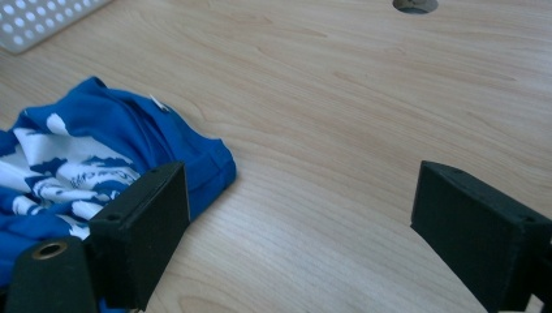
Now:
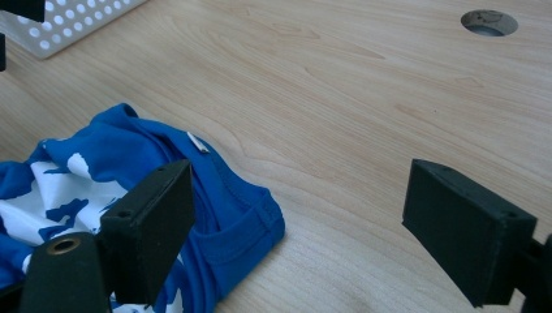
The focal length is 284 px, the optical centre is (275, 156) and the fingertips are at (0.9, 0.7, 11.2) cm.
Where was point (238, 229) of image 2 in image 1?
[193, 167]
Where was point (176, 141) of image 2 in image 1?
[140, 103]
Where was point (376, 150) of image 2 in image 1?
[316, 108]
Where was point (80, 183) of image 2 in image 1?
[59, 142]
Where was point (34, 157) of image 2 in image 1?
[16, 124]
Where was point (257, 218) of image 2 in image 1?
[210, 159]
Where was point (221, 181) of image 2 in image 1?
[181, 135]
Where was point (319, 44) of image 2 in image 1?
[271, 28]
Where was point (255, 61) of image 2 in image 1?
[215, 45]
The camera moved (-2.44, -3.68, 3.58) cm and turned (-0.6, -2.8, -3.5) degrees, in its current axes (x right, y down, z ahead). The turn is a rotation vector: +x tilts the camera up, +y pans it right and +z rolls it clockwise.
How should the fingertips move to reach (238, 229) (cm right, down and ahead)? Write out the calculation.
In image 1: (193, 167)
Lens distortion: small
Without the rotation = (193, 167) rotated by (0.6, 2.8, 3.5) degrees = (207, 159)
Shift in y = 159 - 229 = -70 px
Pixels from centre = 159 - 156 = 3 px
Depth = (focal length * move down - pixels from centre * move ahead) / shift = (284 * (-3.68) - 3 * 3.58) / (-70) = (-1045.12 - 10.74) / (-70) = -1055.86 / (-70) = 15.1 cm
Right of the camera = (x - centre x) * depth / focal length = (238 - 275) * 15.1 / 284 = -2.0 cm
Down from the camera = (y - centre y) * depth / focal length = (229 - 156) * 15.1 / 284 = 3.9 cm
Offset = (right, down, depth) - fingertips = (-2.0, 3.9, 15.1) - (0.9, 0.7, 11.2) = (-2.9, 3.2, 3.9) cm
Between the fingers? no
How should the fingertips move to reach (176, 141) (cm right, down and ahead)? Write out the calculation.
In image 1: (140, 103)
Lens distortion: small
Without the rotation = (140, 103) rotated by (0.6, 2.8, 3.5) degrees = (160, 94)
Shift in y = 94 - 141 = -47 px
Pixels from centre = 94 - 156 = -62 px
Depth = (focal length * move down - pixels from centre * move ahead) / shift = (284 * (-3.68) - (-62) * 3.58) / (-47) = (-1045.12 - (-221.96)) / (-47) = -823.16 / (-47) = 17.5 cm
Right of the camera = (x - centre x) * depth / focal length = (176 - 275) * 17.5 / 284 = -6.1 cm
Down from the camera = (y - centre y) * depth / focal length = (141 - 156) * 17.5 / 284 = -0.9 cm
Offset = (right, down, depth) - fingertips = (-6.1, -0.9, 17.5) - (0.9, 0.7, 11.2) = (-7.0, -1.6, 6.3) cm
Between the fingers? no
